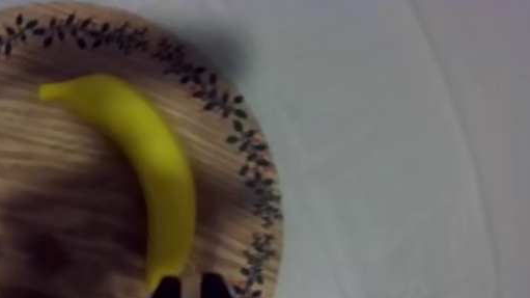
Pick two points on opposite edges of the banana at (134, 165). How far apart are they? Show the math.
Physical size: about 12.6 cm
Opposite edges: (84, 77), (188, 259)
Size in pixels = sqrt((188 - 84)^2 + (259 - 77)^2) = 210 px
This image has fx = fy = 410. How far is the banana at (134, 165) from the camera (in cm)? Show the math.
Distance from the camera = focal length * physical size / size in pixels = 410 * 12.6 / 210 = 24.6 cm
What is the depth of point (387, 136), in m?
0.313
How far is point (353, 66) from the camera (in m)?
0.299
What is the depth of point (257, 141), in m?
0.269
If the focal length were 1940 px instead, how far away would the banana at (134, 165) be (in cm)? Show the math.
Distance from the camera = focal length * physical size / size in pixels = 1940 * 12.6 / 210 = 116.4 cm
